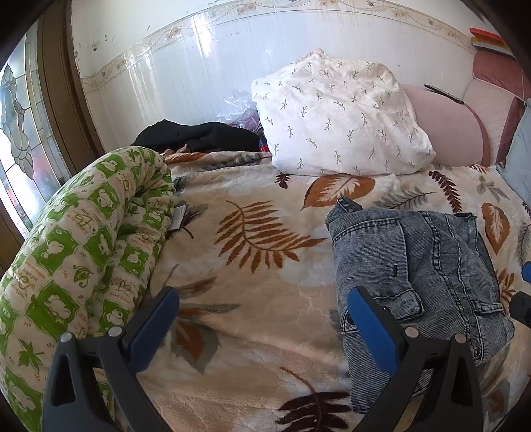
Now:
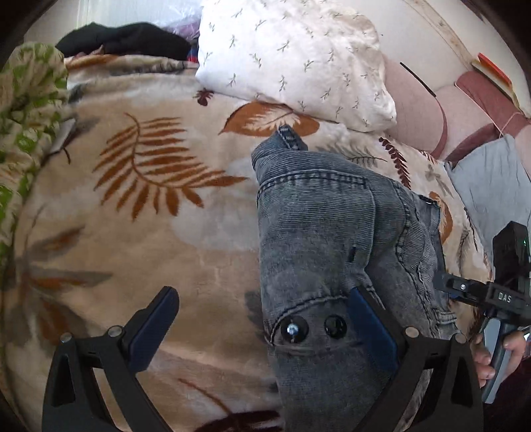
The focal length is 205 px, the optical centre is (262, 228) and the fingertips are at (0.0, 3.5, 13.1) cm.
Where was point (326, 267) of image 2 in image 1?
[376, 281]
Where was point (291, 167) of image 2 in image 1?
[348, 225]
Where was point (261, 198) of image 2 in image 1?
[333, 248]
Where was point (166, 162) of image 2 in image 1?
[268, 235]
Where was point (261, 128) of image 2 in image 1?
[330, 198]
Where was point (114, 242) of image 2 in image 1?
[240, 286]
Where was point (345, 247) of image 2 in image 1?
[389, 266]
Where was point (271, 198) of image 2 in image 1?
[338, 247]
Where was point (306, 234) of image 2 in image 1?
[360, 263]
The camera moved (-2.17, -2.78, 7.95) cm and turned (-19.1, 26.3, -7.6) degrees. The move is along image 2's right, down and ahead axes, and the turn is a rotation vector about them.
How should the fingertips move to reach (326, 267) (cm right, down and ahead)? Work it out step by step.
Same point in image 1: (376, 281)
Lens distortion: too large to triangulate
Depth: about 11.2 cm
Right of the camera: about 3.7 cm
Down from the camera: about 2.2 cm
Offset = (right, down, depth) - fingertips = (3.7, 2.2, 11.2) - (0.0, 3.5, 13.1) = (3.7, -1.3, -1.9) cm
Between the fingers? maybe
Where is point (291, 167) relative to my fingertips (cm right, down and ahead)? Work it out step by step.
Same point in image 1: (348, 225)
Lens distortion: too large to triangulate
Depth: about 13.3 cm
Right of the camera: about 2.0 cm
Down from the camera: about -4.1 cm
Offset = (right, down, depth) - fingertips = (2.0, -4.1, 13.3) - (0.0, 3.5, 13.1) = (2.0, -7.6, 0.2) cm
Between the fingers? no
